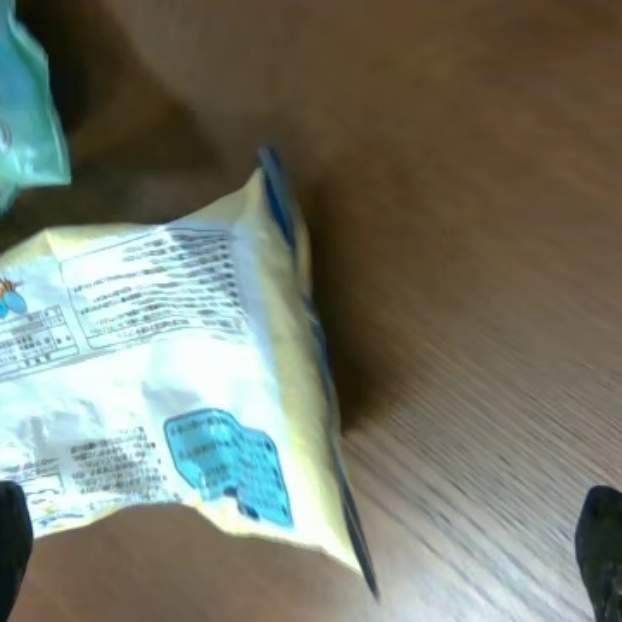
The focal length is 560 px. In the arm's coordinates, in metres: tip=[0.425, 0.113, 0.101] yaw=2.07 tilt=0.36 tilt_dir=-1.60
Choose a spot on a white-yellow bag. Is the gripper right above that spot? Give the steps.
White-yellow bag: at (120, 380)
Where the gripper would land: (400, 335)
Offset right in the picture ≈ -0.089 m
Offset up in the picture ≈ -0.014 m
Picture right, in the arm's axes = (cos(yaw), sin(yaw)) = (cos(2.07), sin(2.07)) = (-0.479, 0.878)
Picture up, in the arm's axes = (-sin(yaw), cos(yaw)) = (-0.878, -0.479)
Move = offset right × picture right + offset up × picture up = -0.089 × (-0.479, 0.878) + (-0.014) × (-0.878, -0.479) = (0.055, -0.071) m
Target = tip + move = (0.425, 0.113) + (0.055, -0.071) = (0.480, 0.042) m
Length of the move = √(0.055² + (-0.071)²) = 0.090 m
Lined up (within 0.02 m)? 0.090 ≥ 0.02, so no
